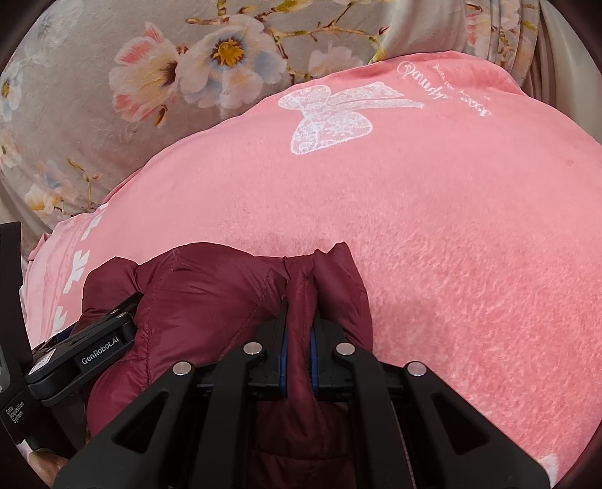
1. depth of the surface at x=402, y=160
approximately 19.3 centimeters
2. does the surface at x=463, y=178 sit closer to the lens than the surface at x=297, y=334 does
no
3. Depth estimate for the surface at x=334, y=305, please.
approximately 10.9 centimeters
4. 19 centimeters: is the surface at x=257, y=344 farther than that from the camera?
no
5. How much is the distance from the surface at x=257, y=344 to the surface at x=463, y=178?
approximately 19.7 centimeters
6. the depth at the surface at x=318, y=359?
approximately 7.3 centimeters
7. So how far away from us is the surface at x=498, y=260 in this picture?
approximately 10.5 centimeters
8. Q: distance between the surface at x=402, y=160 and the surface at x=334, y=305?
approximately 15.9 centimeters
